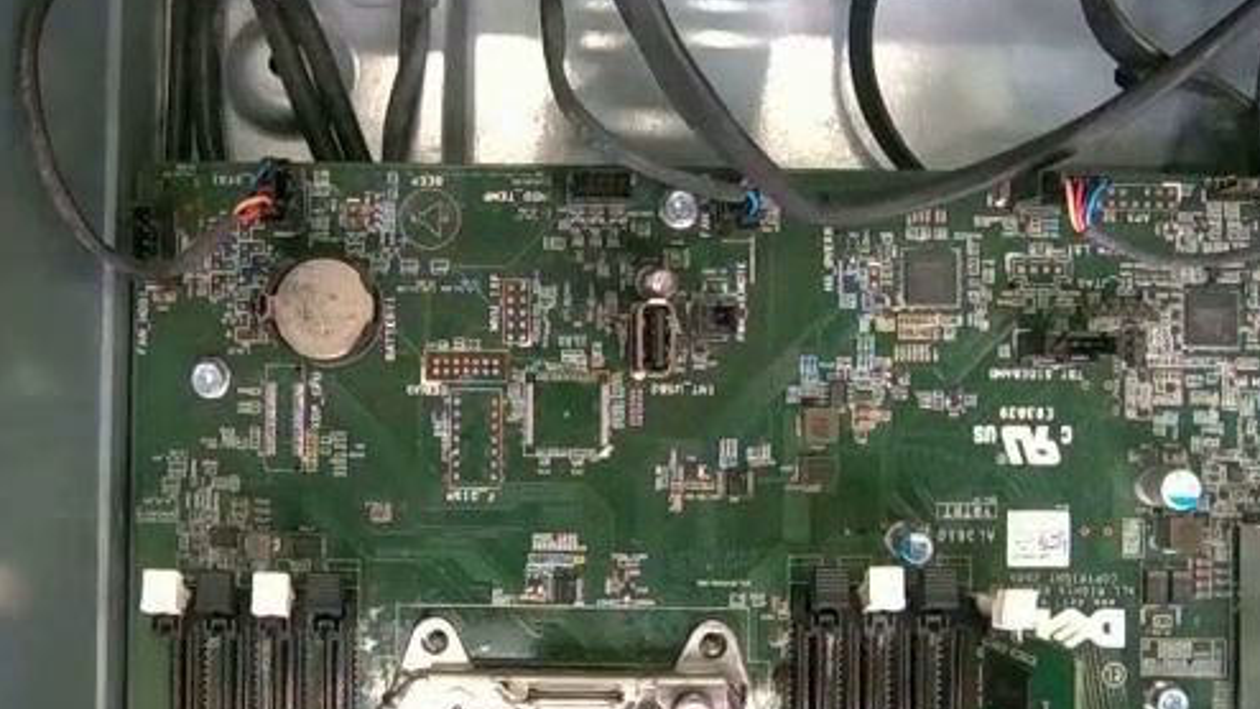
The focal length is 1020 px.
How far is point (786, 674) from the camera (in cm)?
20.4
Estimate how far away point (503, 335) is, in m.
0.21
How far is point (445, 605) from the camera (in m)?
0.20
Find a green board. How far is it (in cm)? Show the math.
Location: (965, 378)
Endpoints: (134, 505), (1233, 576)
Size in the image = sqrt((1233 - 134)^2 + (576 - 505)^2) = 1101 px
True size: about 22.5 cm
Depth = focal length * true size / size in the image = 1020 * 22.5 / 1101 = 20.8 cm
